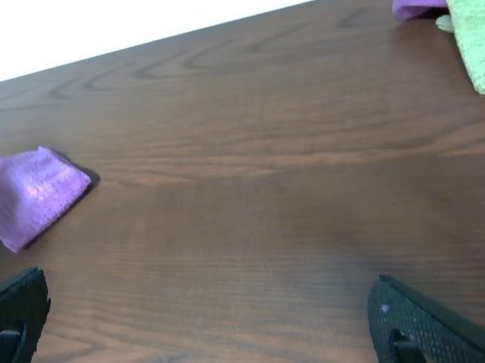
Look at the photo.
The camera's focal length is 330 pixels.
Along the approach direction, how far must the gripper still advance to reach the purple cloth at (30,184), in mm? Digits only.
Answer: 300
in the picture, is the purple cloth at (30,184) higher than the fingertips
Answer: yes
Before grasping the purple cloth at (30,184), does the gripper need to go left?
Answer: yes
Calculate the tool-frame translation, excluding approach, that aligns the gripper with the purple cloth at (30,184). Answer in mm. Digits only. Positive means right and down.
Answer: [-222, 109]
